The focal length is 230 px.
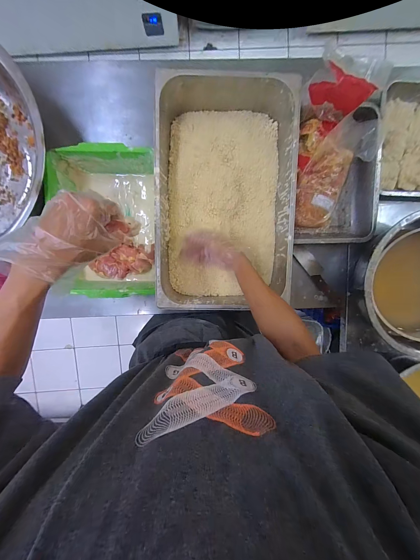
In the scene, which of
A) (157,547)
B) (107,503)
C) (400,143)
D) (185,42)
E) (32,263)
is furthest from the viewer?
(185,42)

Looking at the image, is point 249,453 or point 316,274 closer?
point 249,453

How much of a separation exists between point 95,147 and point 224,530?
663 millimetres

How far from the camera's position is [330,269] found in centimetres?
67.5

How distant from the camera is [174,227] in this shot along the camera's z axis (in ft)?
2.004

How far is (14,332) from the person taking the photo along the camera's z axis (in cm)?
28.5

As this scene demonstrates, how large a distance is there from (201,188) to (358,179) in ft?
1.463

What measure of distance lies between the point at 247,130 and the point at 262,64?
0.130m

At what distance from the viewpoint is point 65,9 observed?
5.053ft

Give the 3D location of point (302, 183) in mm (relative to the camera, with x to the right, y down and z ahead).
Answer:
(269, -280, 656)

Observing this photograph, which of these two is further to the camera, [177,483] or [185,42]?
[185,42]

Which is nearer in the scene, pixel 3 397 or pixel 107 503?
pixel 107 503

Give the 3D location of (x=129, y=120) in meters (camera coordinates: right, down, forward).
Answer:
(-0.234, -0.460, 0.653)

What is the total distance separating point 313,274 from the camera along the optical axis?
70.4cm

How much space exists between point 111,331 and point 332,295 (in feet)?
5.465

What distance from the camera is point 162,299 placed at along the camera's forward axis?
55.0cm

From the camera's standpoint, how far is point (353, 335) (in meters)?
0.633

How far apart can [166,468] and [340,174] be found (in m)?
0.763

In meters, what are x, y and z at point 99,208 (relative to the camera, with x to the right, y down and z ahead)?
(-0.149, -0.095, 0.303)

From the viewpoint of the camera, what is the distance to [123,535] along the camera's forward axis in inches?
5.67

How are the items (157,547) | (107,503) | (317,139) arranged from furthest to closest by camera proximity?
(317,139) → (107,503) → (157,547)

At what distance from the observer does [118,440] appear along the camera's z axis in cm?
21.7

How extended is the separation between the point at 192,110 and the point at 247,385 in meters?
0.651
